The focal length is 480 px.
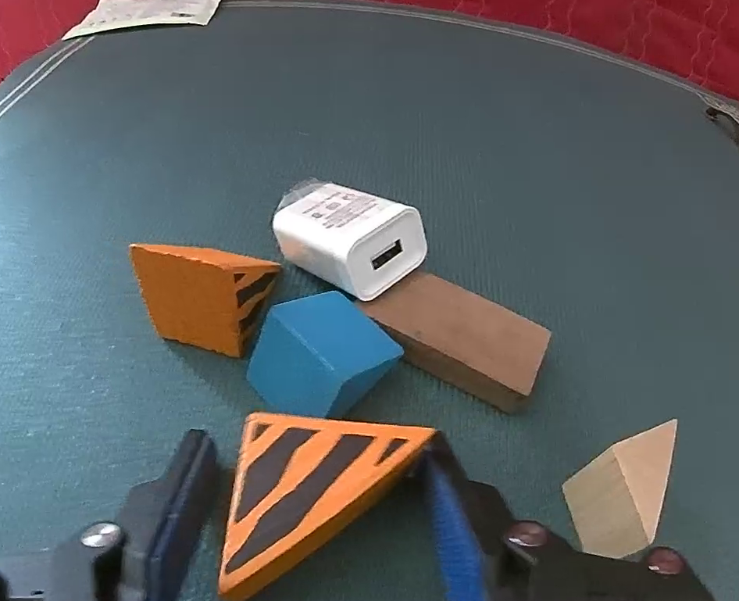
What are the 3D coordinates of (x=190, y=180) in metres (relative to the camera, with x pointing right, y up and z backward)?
(-0.079, 0.054, -0.199)

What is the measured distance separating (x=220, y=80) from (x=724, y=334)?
31.0cm

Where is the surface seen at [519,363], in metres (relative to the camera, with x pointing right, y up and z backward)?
(0.045, -0.018, -0.137)

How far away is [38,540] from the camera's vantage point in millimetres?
95

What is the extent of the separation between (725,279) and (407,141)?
184 millimetres

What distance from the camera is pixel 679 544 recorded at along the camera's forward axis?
11.5cm

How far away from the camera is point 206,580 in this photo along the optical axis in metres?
0.099

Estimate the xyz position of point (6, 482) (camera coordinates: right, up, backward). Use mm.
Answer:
(-104, -53, -103)

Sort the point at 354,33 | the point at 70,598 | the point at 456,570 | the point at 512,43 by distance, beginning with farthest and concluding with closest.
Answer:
the point at 512,43
the point at 354,33
the point at 456,570
the point at 70,598

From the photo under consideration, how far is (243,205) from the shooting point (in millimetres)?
191

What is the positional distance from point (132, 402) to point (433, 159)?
17.4cm

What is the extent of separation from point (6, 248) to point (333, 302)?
0.479ft

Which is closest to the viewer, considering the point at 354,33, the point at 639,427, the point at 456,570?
the point at 456,570

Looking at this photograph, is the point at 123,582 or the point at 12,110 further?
the point at 12,110

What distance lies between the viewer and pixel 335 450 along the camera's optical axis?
0.099 metres

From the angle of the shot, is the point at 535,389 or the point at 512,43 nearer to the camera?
the point at 535,389

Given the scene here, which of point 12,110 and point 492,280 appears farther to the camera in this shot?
point 12,110

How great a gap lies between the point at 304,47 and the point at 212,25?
10.1cm

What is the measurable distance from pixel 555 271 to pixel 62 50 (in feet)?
1.360

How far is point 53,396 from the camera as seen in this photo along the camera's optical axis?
0.124 metres

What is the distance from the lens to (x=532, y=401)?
0.145 meters

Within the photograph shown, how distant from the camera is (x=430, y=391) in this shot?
143 millimetres

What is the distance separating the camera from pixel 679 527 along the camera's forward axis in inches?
4.67
